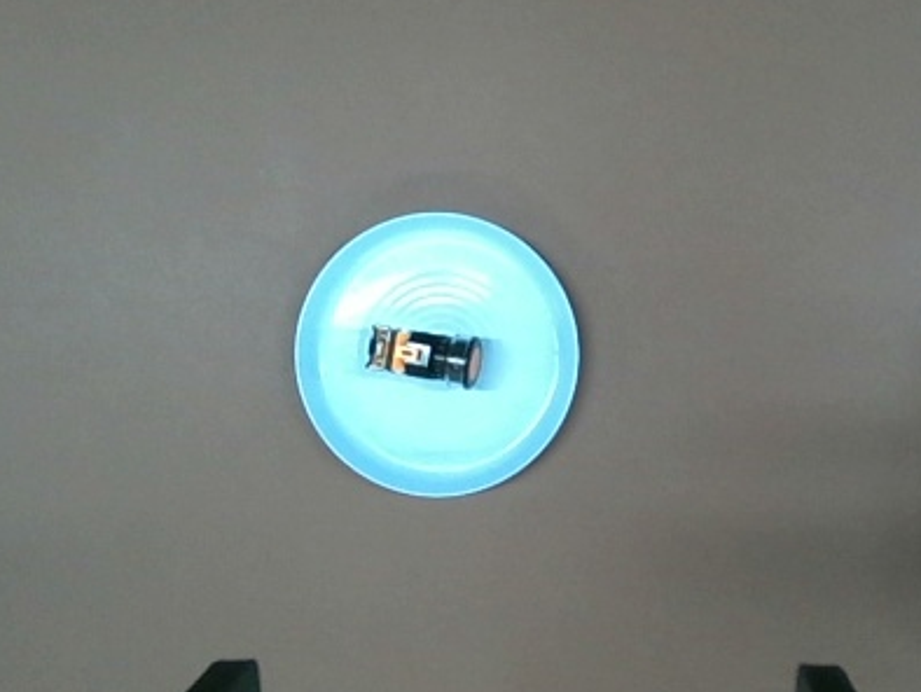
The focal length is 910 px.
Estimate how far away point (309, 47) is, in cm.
60.3
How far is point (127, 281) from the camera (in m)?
0.610
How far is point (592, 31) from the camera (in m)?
0.601
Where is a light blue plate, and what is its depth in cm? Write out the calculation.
Location: (449, 274)
Edges: (295, 355), (578, 355)
Size in pixels = 578 - 295 = 283 px
True size ~ 18.6 cm
Depth = focal length * true size / size in pixels = 910 * 18.6 / 283 = 59.8 cm
